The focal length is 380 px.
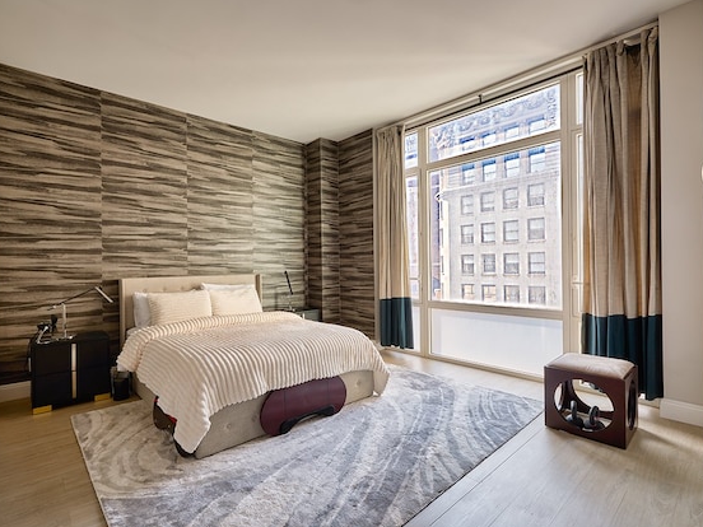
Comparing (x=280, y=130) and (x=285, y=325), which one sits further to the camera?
(x=280, y=130)

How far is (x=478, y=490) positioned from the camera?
6.27 ft

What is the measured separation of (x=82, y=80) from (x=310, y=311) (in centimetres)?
335

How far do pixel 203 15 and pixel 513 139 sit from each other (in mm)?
2862

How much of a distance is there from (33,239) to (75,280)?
47 centimetres

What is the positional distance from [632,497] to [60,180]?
4582 mm

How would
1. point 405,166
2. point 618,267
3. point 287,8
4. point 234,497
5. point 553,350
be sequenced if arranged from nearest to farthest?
1. point 234,497
2. point 287,8
3. point 618,267
4. point 553,350
5. point 405,166

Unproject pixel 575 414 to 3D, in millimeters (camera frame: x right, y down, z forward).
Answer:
(1473, 1001, 2600)

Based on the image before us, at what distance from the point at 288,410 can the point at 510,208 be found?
2.76 m

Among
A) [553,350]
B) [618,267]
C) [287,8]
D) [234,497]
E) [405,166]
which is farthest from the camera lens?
[405,166]

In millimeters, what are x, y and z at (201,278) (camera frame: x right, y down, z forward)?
(-1645, 162, 4103)

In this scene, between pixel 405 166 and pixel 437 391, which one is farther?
pixel 405 166

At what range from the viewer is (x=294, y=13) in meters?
2.54

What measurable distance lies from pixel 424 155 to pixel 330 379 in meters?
2.85

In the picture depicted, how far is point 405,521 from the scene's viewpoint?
5.49 feet

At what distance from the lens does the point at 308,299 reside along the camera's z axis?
5.25 m

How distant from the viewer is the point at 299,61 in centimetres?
314

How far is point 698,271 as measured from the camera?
2596mm

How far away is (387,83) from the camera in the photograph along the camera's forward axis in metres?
3.59

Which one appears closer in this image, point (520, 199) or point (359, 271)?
point (520, 199)

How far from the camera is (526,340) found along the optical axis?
3725mm

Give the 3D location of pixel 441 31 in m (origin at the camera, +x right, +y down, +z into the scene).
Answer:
(0.64, -1.68, 2.81)

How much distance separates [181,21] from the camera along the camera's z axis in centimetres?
254
